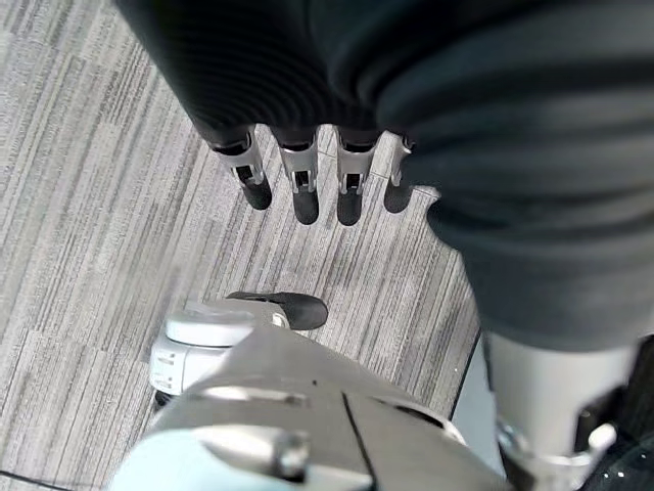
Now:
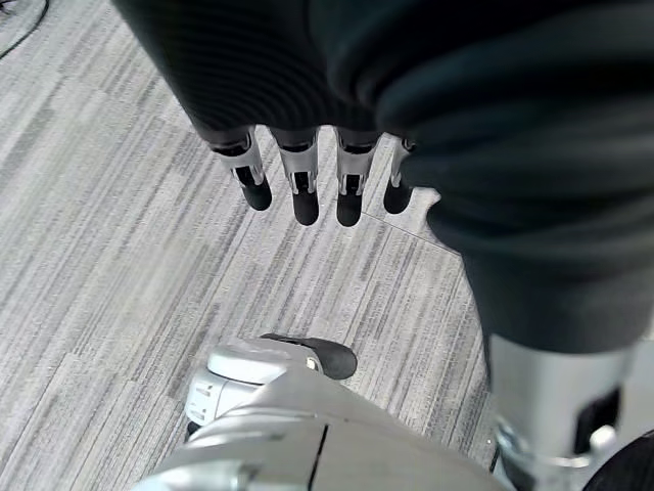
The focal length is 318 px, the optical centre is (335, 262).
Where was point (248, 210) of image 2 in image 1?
[196, 161]
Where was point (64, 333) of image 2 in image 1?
[22, 311]
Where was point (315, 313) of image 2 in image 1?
[281, 267]
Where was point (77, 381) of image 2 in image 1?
[46, 356]
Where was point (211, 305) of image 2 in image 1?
[171, 268]
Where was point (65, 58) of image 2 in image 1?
out of view
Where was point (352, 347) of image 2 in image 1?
[322, 297]
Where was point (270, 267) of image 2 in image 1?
[229, 222]
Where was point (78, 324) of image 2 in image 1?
[33, 301]
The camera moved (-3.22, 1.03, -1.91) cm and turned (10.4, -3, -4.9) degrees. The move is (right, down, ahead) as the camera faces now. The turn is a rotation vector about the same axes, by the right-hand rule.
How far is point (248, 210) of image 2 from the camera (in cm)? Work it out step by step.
Same point in image 1: (196, 161)
Lens distortion: small
Corrected for the turn = (196, 161) rotated by (-10.4, 3, 4.9) degrees = (227, 213)
Parallax in x = 227 - 248 = -21 px
Pixels from centre = 227 - 335 = -108 px
Depth = (focal length * move right - pixels from centre * move ahead) / parallax = (318 * (-3.22) - (-108) * (-1.91)) / (-21) = (-1023.96 - 206.28) / (-21) = -1230.24 / (-21) = 58.6 cm
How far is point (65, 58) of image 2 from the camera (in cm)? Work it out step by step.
Same point in image 1: out of view, so can't triangulate
Estimated depth: about 62.4 cm
